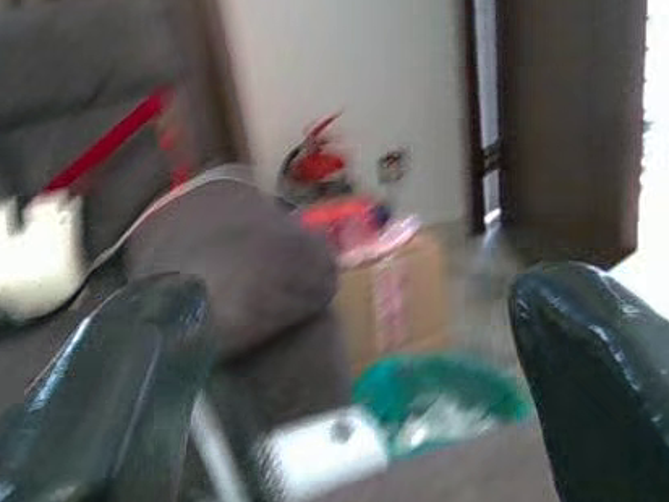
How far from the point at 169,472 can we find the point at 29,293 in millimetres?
1032

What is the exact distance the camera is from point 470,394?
103.0 cm

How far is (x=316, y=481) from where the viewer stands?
66.8 centimetres

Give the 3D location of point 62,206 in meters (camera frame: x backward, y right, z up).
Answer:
(-1.051, -0.449, 0.073)

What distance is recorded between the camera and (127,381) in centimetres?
6.7

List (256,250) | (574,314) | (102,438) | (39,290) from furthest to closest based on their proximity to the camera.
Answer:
(39,290)
(256,250)
(574,314)
(102,438)

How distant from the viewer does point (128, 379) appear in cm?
6.8

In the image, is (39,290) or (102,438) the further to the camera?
(39,290)

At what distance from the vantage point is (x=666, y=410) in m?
0.065

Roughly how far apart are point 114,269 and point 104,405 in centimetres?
116.8

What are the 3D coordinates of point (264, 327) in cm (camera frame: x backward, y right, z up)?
(-82.2, -8.9, -9.7)

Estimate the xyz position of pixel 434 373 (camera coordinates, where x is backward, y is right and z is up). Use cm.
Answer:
(-106.3, 16.1, -19.8)

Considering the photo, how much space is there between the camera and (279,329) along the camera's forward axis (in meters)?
0.835

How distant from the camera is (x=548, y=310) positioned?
0.295 ft

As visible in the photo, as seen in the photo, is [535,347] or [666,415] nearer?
[666,415]

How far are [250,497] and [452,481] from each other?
0.188 m

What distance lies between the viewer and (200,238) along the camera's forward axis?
0.908m

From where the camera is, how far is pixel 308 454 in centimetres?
69.3

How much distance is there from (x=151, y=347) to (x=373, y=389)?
1008mm

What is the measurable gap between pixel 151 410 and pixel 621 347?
0.052 m

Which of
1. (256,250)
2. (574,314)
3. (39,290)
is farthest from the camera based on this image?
(39,290)

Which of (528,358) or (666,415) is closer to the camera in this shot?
(666,415)

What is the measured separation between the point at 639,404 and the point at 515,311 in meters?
0.036
